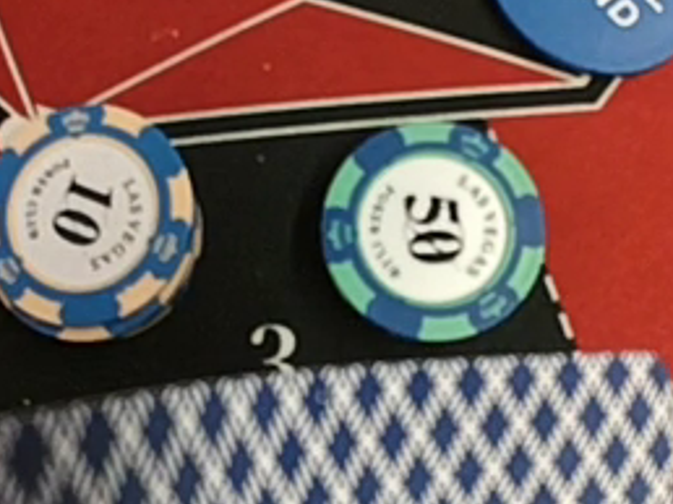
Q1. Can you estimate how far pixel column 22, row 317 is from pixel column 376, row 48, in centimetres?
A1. 8.5 cm.

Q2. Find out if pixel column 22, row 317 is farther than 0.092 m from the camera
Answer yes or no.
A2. Yes.

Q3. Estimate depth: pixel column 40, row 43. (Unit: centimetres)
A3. 17.1 cm.

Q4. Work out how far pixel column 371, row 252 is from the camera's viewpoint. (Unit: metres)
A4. 0.153 m.

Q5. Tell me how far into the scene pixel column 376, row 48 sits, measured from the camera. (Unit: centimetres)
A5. 17.1 cm.

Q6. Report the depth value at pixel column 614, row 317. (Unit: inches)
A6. 6.3 in.

